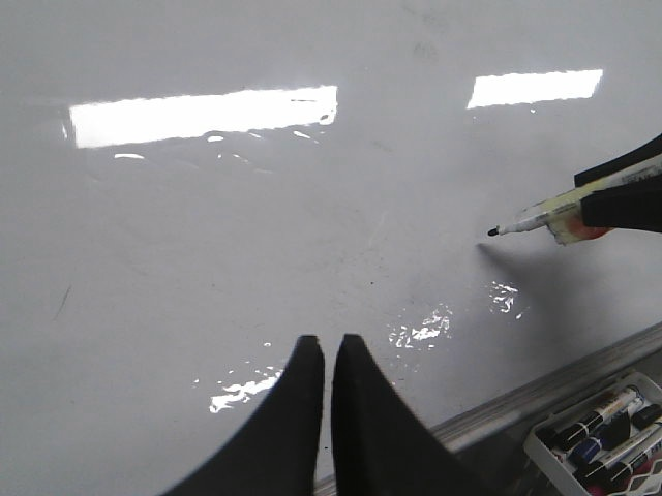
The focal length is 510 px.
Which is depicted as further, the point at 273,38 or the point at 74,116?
the point at 273,38

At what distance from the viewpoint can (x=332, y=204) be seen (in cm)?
31.7

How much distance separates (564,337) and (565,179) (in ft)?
0.422

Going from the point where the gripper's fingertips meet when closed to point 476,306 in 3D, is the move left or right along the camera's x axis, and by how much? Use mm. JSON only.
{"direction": "right", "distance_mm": 99}

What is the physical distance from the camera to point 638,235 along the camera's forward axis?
452mm

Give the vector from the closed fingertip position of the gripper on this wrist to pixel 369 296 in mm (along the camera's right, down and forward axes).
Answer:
(24, 9, 196)

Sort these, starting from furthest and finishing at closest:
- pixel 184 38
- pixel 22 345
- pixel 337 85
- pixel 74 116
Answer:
pixel 337 85 → pixel 184 38 → pixel 74 116 → pixel 22 345

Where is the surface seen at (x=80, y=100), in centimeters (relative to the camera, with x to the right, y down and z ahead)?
(-12.8, -6.5, 26.3)

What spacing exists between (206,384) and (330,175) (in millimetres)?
143

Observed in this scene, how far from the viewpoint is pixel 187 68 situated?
0.293 metres

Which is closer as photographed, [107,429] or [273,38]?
[107,429]

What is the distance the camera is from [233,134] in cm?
29.7

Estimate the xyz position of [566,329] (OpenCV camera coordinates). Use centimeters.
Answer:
(17.6, 7.6, 38.6)

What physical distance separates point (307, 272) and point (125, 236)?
101 millimetres

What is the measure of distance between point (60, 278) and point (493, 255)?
0.274 m

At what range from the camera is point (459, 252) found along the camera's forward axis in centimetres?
35.3

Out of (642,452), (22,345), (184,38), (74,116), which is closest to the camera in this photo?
(22,345)

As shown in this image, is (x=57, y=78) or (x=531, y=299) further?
(x=531, y=299)

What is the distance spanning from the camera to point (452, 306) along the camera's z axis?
339 millimetres

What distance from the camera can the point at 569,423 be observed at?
54.6 cm

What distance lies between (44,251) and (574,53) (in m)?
0.450

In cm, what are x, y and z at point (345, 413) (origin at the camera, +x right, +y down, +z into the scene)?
(0.2, 3.2, 8.7)

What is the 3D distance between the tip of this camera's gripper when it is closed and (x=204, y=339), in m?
0.163

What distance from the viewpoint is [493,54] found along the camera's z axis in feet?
1.362

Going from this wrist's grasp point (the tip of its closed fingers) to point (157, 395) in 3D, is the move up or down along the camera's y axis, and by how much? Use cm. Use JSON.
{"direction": "down", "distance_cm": 4.8}

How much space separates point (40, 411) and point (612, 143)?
1.549ft

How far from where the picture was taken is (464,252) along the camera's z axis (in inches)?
13.99
